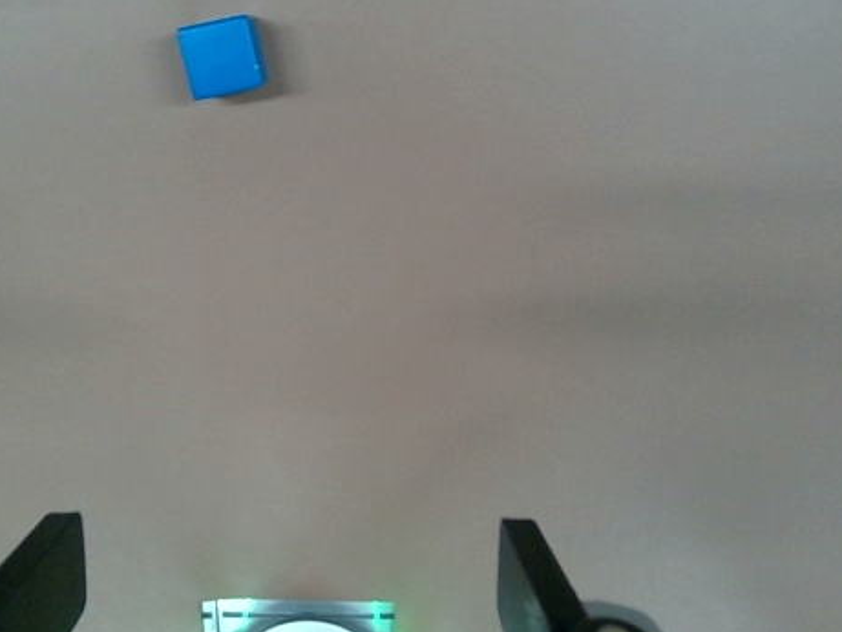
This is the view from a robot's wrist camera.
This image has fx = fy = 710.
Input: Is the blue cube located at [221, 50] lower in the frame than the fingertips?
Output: No.
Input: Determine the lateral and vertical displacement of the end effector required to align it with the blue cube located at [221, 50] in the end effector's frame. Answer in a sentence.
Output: You'd go 7.1 centimeters to the left and 17.7 centimeters up.
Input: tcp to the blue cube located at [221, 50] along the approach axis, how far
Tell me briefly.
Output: Around 34.5 centimeters to go.
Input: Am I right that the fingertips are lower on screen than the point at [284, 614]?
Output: No.
